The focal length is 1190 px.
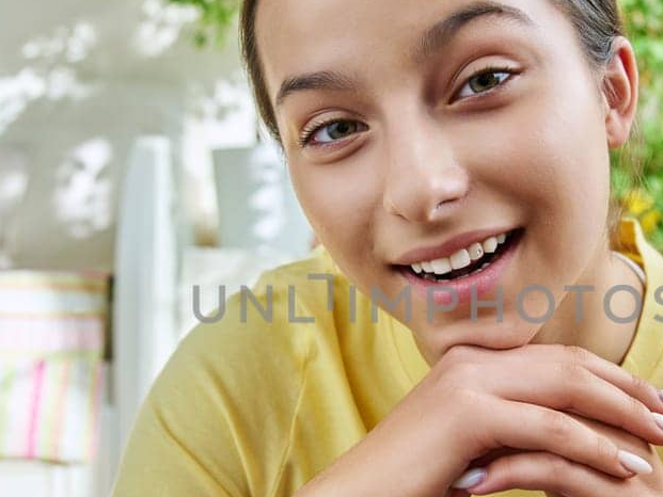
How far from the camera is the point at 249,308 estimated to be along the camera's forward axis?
2.57ft

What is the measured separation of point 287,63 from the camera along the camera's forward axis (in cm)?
68

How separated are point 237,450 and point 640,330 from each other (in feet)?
0.88

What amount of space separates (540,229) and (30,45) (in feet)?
8.17

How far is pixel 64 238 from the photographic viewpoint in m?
2.87

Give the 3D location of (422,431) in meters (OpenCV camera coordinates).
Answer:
(0.05, 0.09, 0.61)

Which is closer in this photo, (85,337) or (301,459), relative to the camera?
(301,459)

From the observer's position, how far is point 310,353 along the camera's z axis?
30.0 inches

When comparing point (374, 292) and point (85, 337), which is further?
point (85, 337)

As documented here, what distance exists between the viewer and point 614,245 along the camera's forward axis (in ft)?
2.77

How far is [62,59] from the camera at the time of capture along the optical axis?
2.96 metres

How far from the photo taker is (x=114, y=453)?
2010 mm

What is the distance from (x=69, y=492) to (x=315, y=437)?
1323 millimetres

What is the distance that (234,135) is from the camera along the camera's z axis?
9.69 feet

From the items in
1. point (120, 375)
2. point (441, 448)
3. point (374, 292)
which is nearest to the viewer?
point (441, 448)

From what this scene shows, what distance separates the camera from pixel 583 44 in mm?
721

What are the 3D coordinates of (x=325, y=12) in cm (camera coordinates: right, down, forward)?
(0, -13, 66)

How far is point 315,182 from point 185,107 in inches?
90.2

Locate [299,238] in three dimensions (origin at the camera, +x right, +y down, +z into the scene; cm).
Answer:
(-6, -2, 220)

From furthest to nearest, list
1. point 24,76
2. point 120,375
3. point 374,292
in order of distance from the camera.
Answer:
point 24,76 → point 120,375 → point 374,292

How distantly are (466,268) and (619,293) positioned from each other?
6.4 inches

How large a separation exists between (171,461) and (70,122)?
2316 mm

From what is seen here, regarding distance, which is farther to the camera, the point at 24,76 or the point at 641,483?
the point at 24,76
